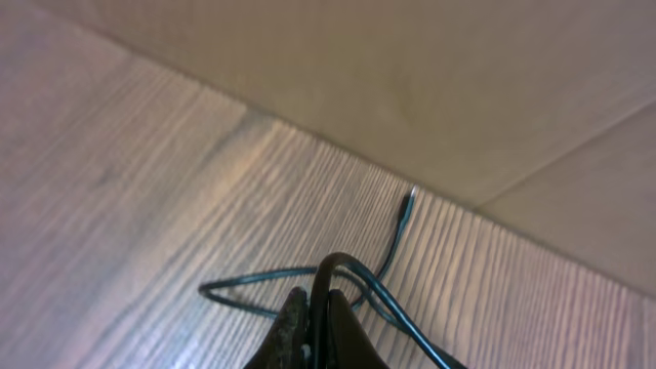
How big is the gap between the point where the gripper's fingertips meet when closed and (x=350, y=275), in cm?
17.1

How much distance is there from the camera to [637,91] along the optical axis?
16.0cm

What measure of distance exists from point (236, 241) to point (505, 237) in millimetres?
231

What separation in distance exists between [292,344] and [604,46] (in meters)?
0.18

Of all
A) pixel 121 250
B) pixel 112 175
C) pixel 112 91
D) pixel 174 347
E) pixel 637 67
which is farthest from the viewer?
pixel 112 91

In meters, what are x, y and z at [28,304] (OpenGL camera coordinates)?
(-0.202, -0.083, -0.224)

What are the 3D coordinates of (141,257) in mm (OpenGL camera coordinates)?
(-136, -56, -246)

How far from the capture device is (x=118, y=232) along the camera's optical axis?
0.25m

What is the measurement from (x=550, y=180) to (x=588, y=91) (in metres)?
0.08

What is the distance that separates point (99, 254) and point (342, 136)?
0.21m

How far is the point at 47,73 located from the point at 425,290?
0.38 metres

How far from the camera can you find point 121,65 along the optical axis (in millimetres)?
315

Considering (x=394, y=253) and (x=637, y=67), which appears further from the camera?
(x=394, y=253)

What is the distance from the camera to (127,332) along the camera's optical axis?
8.86 inches

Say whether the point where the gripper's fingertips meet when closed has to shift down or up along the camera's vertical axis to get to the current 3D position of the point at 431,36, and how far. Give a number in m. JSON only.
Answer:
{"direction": "up", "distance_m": 0.114}

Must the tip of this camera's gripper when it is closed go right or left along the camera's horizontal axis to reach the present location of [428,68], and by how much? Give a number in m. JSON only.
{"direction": "right", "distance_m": 0.062}

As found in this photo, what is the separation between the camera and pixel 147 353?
0.22m

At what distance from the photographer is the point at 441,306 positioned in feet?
0.85

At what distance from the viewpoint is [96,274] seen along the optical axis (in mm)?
237

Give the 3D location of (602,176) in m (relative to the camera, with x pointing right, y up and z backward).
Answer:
(0.179, 0.004, -0.213)

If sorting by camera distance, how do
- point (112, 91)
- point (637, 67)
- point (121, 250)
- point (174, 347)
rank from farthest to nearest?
point (112, 91) → point (121, 250) → point (174, 347) → point (637, 67)

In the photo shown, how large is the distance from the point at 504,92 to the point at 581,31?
0.153ft

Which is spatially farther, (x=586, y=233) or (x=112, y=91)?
(x=112, y=91)

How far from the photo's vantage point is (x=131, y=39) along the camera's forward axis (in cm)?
29.7

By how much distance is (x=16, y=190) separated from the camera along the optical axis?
25.5 centimetres

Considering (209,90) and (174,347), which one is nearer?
(174,347)

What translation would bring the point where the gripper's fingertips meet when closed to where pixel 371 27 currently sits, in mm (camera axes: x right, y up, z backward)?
(27, 123, -93)
